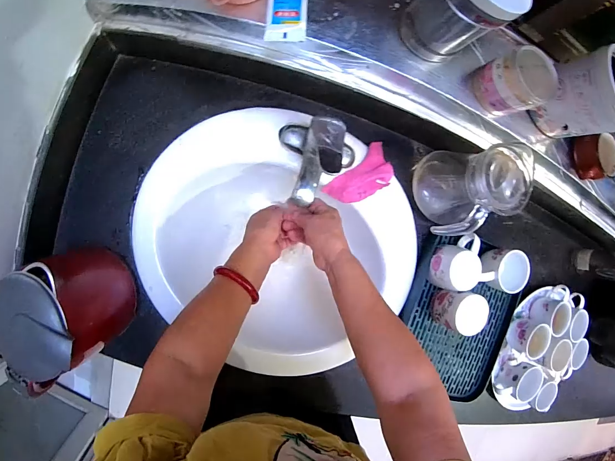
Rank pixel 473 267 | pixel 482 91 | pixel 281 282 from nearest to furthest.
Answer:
pixel 482 91 < pixel 473 267 < pixel 281 282

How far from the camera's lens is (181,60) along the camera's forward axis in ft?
1.68

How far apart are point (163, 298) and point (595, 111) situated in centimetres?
71.6

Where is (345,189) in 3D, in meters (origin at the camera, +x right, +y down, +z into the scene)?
(0.061, -0.068, 0.551)

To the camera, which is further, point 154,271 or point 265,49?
point 154,271

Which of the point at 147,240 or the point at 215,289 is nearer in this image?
the point at 215,289

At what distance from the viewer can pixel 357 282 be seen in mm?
433

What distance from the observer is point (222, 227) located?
64.7cm

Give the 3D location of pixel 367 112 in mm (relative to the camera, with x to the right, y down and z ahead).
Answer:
(99, -203, 552)

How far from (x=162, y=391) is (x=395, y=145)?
20.38 inches

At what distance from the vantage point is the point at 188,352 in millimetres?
340

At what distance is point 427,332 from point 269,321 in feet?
0.96

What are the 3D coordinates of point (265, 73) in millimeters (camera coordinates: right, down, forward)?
(-72, -264, 526)

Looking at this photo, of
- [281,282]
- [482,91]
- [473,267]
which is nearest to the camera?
[482,91]

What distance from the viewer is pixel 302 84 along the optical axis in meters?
0.53

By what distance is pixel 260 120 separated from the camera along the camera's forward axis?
539 millimetres

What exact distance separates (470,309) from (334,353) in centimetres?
24.4

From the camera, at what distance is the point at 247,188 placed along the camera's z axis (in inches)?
25.64

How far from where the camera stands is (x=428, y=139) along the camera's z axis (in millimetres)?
548

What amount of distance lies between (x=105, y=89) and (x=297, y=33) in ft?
1.17

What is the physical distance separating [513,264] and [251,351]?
484 mm

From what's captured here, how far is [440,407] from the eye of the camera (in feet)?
0.97
